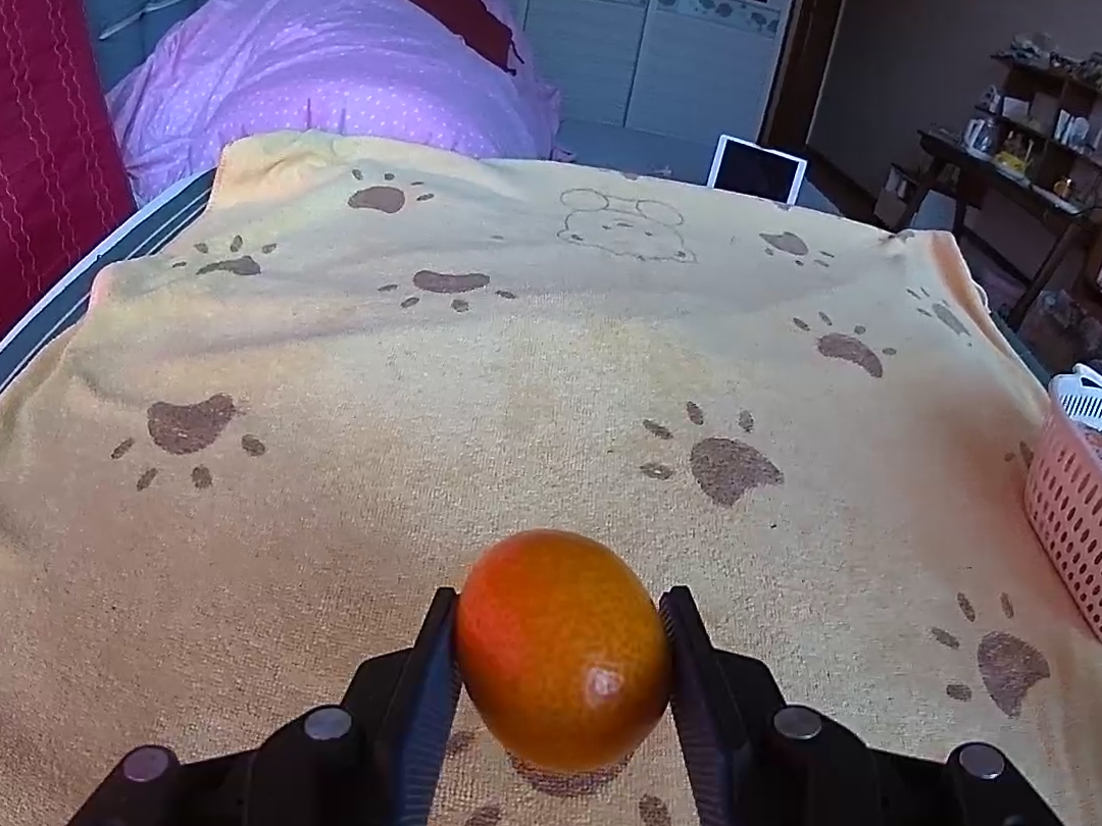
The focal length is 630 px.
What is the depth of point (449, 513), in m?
0.229
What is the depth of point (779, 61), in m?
3.132
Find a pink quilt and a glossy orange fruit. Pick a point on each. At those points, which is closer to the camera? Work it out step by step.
Pink quilt: pixel (282, 53), depth ≈ 94.2 cm
Glossy orange fruit: pixel (559, 633), depth ≈ 9.6 cm
Depths: 9.6 < 94.2
Closer: glossy orange fruit
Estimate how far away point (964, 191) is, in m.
2.650
